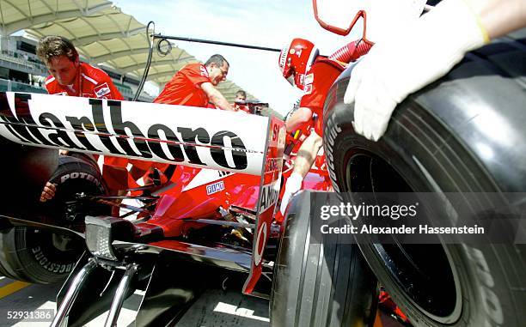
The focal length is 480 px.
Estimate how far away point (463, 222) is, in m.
1.015
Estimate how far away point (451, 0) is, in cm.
101.6
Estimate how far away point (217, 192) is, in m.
2.222
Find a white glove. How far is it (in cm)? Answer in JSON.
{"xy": [290, 190], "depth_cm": 221.3}
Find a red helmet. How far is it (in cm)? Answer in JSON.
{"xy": [297, 60], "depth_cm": 316.1}
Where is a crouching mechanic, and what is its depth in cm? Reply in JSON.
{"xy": [312, 99], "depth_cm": 249.5}
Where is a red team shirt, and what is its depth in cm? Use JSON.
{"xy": [95, 90], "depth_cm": 250.9}
